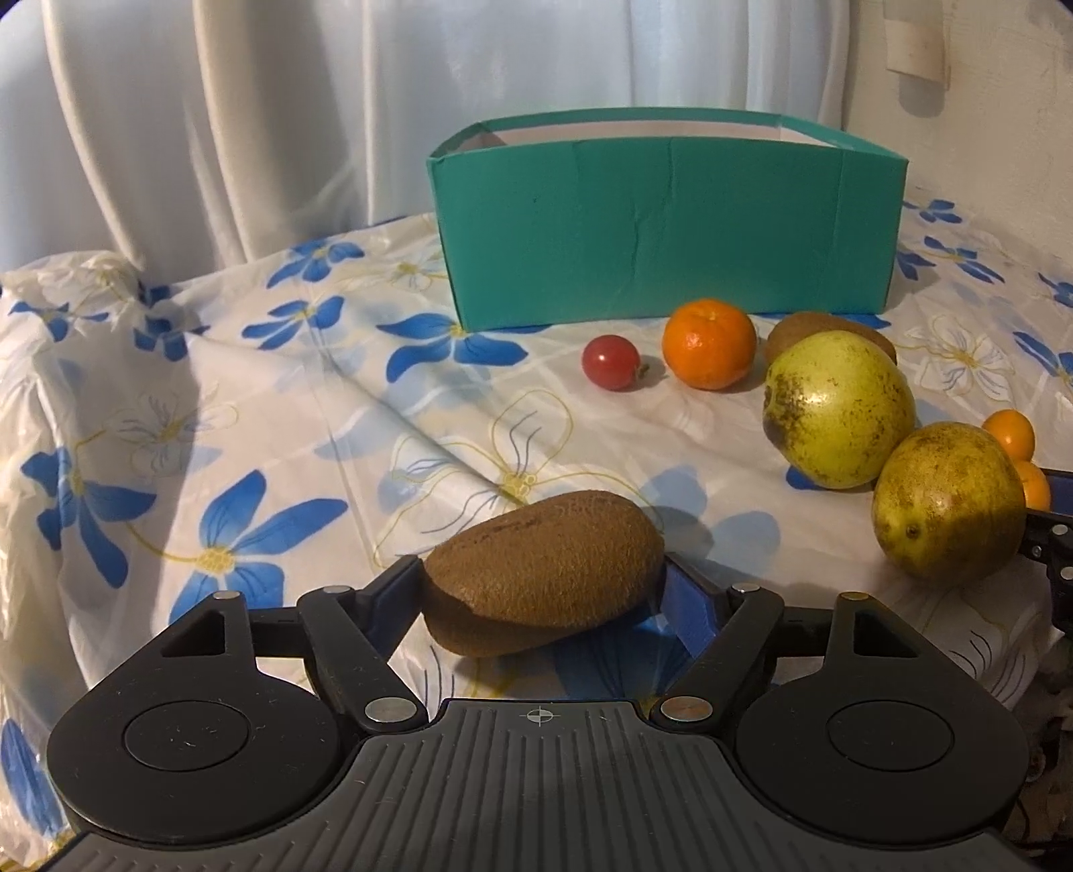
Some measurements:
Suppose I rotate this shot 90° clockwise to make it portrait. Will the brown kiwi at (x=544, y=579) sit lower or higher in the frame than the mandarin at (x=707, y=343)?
Higher
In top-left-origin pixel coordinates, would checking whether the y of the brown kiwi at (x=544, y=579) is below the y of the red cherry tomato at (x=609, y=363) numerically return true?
No
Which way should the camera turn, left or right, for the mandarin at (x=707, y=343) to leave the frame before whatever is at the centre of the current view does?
Left
